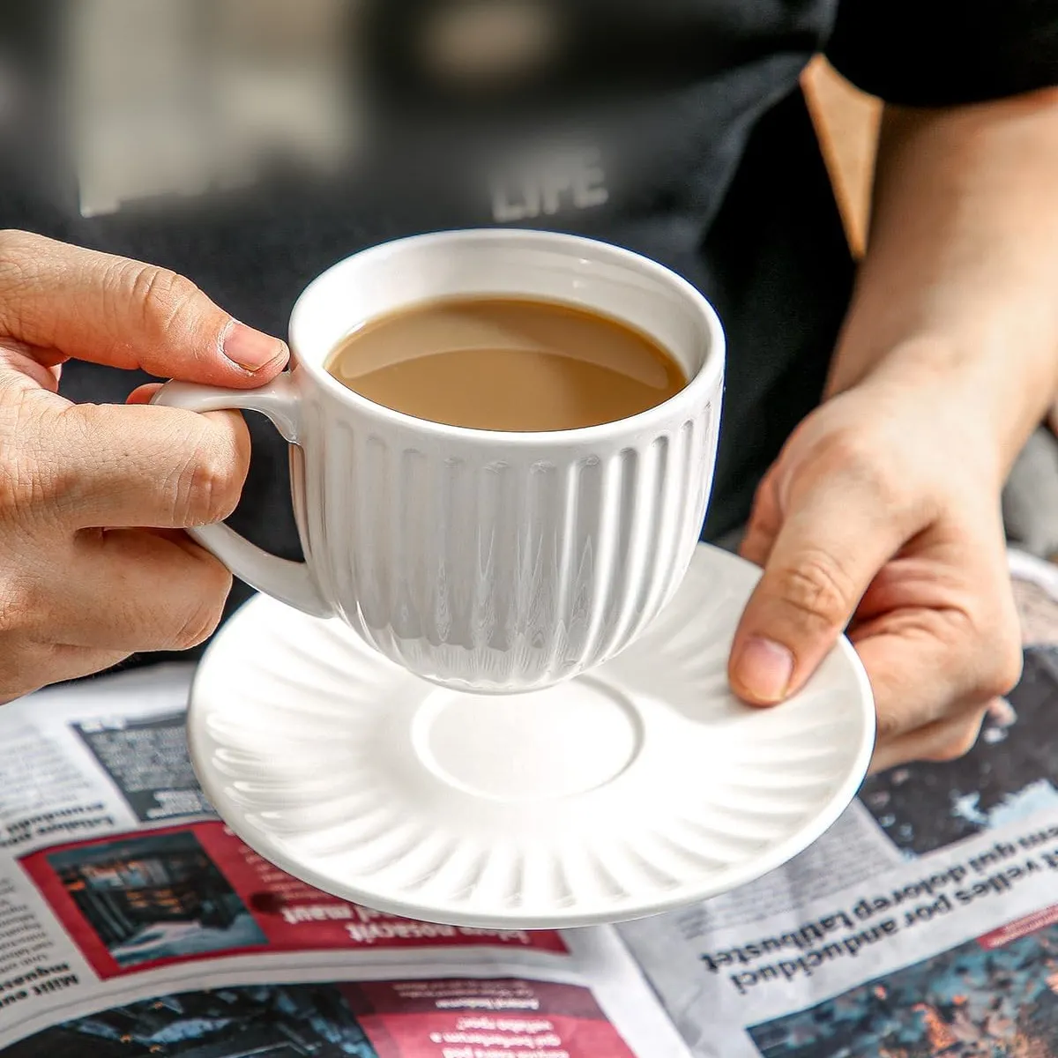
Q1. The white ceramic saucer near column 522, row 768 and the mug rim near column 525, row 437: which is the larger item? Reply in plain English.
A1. Looking at the white ceramic saucer near column 522, row 768 and the mug rim near column 525, row 437, the one that is larger in reality is the white ceramic saucer.

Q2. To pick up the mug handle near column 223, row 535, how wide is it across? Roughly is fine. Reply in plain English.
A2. From the image, the width of the mug handle near column 223, row 535 is estimated at 3 centimeters.

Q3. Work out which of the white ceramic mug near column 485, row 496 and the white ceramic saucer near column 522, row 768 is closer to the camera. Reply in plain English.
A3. Between the white ceramic mug near column 485, row 496 and the white ceramic saucer near column 522, row 768, the one closer to the camera is the white ceramic mug.

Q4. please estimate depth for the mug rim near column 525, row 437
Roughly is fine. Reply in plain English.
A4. The depth of the mug rim near column 525, row 437 is 36 centimeters.

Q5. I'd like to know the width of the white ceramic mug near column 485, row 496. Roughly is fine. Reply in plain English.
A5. The white ceramic mug near column 485, row 496 is approximately 11 centimeters in width.

